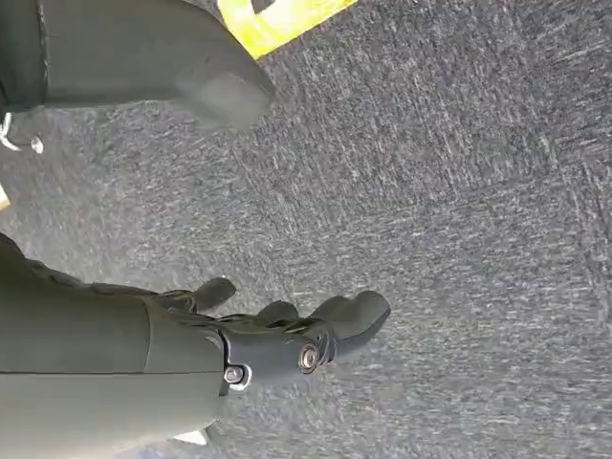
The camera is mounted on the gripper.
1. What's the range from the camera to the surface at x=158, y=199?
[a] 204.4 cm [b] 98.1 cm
[b]
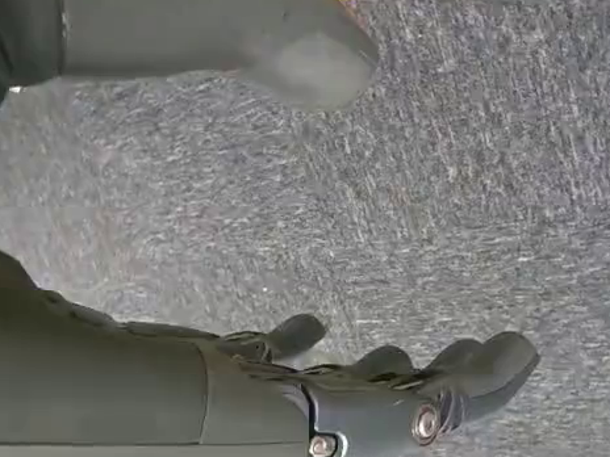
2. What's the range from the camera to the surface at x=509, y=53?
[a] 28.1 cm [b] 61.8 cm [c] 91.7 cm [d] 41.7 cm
[b]
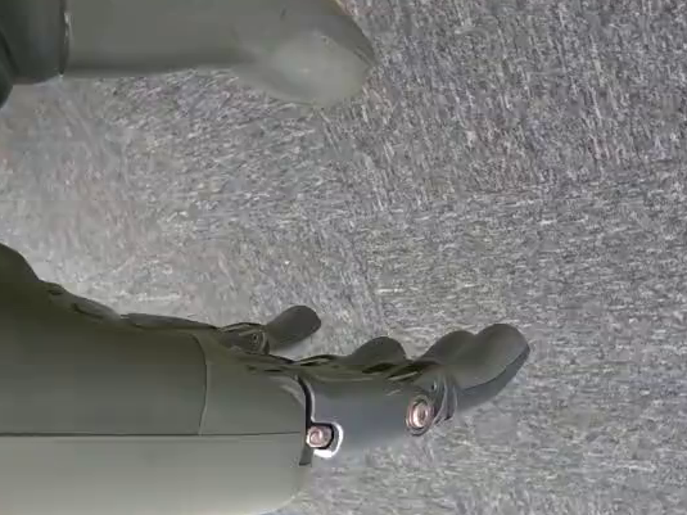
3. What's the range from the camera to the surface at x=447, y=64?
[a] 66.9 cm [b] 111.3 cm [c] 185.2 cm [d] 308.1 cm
[a]
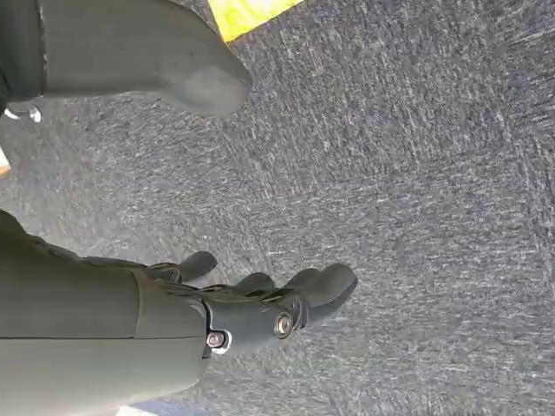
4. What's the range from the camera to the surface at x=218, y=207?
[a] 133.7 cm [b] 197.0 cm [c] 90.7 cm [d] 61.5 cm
[c]
